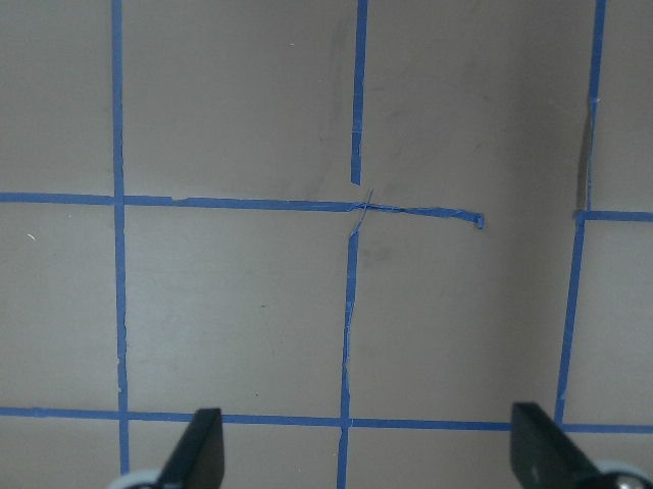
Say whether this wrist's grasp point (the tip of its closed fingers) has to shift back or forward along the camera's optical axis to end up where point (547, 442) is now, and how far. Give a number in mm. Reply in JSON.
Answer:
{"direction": "back", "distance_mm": 40}

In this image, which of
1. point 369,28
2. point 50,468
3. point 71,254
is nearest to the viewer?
point 369,28

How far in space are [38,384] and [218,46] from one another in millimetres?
413

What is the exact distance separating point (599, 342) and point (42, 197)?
2.011ft

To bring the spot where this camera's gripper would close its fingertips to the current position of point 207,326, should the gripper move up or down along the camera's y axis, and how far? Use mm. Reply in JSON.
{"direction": "down", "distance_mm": 29}

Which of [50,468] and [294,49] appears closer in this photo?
[294,49]

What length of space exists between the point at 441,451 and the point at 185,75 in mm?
489

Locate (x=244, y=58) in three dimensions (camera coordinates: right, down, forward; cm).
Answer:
(-8.3, -18.8, 47.3)

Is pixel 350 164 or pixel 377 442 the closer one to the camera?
pixel 350 164

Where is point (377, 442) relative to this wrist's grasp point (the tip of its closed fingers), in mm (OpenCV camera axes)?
(43, 163, 370)

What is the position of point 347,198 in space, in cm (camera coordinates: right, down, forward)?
(2.0, -5.0, 49.2)

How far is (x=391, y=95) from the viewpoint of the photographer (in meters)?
0.48

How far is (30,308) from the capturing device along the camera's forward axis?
508 millimetres

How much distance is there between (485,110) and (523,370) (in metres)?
0.28

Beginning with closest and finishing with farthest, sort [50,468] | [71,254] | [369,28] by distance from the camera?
[369,28], [71,254], [50,468]

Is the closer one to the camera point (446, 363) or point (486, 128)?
point (486, 128)

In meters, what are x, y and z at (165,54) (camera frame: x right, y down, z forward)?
(-0.162, -0.192, 0.472)

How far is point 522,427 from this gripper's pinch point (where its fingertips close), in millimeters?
51

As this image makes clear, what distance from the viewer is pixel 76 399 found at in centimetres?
52.2

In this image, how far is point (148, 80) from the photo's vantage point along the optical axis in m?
0.47

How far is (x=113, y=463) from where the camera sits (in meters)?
0.53

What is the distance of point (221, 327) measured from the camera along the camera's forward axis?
511mm

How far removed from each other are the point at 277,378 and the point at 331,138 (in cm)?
26.5

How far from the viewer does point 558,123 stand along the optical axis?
48.2cm

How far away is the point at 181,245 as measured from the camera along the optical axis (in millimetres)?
499

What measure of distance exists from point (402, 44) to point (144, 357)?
42.5 cm

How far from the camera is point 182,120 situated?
1.578 feet
